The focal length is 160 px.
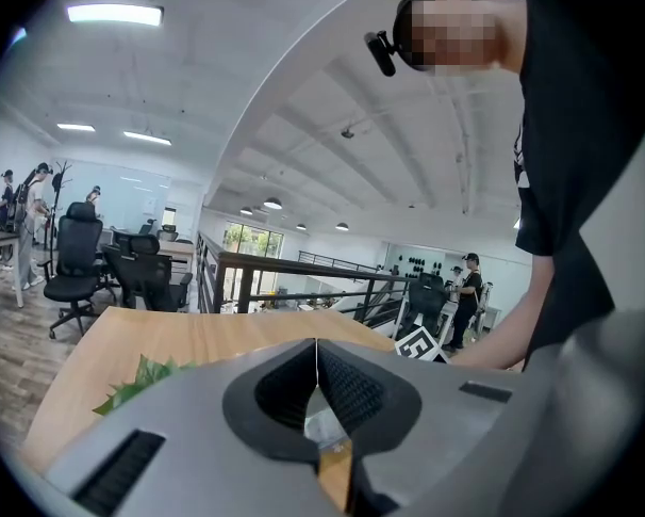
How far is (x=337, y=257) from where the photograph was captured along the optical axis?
21.856 feet

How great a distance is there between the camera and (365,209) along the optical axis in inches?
251.91

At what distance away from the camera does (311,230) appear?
6.720 m

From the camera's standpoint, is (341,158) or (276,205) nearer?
(341,158)

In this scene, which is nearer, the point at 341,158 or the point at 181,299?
the point at 181,299

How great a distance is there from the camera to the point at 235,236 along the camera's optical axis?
569.2 centimetres

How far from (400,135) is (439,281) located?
9.410ft

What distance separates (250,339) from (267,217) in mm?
6427

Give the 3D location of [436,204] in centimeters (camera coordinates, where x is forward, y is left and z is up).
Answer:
(490.9, -407.3, 193.5)

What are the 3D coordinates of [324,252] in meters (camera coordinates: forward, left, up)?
(6.728, -0.068, 0.270)

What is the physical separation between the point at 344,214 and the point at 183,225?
5946 millimetres

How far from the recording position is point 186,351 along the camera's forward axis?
0.345 metres

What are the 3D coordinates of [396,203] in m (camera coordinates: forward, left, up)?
(5.780, -2.875, 2.151)

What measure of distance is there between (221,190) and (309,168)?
3721 mm

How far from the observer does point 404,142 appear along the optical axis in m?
2.761

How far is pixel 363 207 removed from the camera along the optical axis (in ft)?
21.259

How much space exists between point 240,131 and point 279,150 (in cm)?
308.9

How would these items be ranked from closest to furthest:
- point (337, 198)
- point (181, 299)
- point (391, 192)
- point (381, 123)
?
1. point (181, 299)
2. point (381, 123)
3. point (391, 192)
4. point (337, 198)

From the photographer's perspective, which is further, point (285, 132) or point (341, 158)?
point (341, 158)

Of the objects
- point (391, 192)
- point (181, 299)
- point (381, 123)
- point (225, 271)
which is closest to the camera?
point (225, 271)

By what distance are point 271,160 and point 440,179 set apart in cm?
469.6

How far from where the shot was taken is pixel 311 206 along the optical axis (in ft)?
22.208

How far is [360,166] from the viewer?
416.2 centimetres
